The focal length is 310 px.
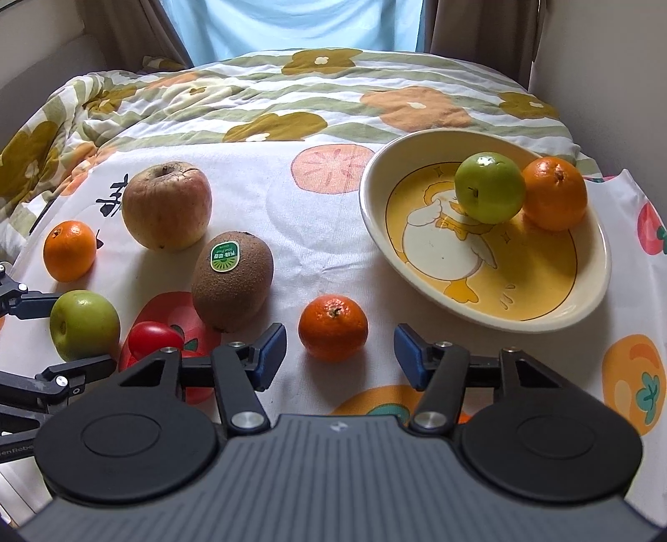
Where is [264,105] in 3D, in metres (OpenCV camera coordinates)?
(-0.204, -0.421, 0.783)

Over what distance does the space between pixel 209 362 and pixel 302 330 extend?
2.90 inches

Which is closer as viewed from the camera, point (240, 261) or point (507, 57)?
point (240, 261)

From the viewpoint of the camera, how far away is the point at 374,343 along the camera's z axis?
175 millimetres

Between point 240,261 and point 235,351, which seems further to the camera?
point 240,261

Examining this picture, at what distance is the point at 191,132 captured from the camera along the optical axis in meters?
0.723

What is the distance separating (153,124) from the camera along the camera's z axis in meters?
0.792

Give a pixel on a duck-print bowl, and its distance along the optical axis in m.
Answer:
(592,288), 0.156 m

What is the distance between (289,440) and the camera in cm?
5.1

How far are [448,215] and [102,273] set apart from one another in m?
0.292

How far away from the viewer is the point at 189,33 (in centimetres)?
117.6

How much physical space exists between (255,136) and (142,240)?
52.2 cm

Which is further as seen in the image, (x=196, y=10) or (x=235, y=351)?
(x=196, y=10)

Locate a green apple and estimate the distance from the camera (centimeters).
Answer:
(489, 188), 19.1 centimeters

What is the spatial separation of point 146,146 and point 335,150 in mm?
702

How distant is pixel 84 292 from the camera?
150 millimetres

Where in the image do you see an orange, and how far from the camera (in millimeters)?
(555, 194), 184 millimeters

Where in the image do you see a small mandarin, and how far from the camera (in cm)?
[332,327], 14.7 cm

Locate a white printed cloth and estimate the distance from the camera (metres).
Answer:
(292, 200), 0.252 metres

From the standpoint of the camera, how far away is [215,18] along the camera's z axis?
44.41 inches

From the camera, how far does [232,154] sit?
11.91 inches

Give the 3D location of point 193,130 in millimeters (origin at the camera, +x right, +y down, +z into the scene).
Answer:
(-390, -341, 730)
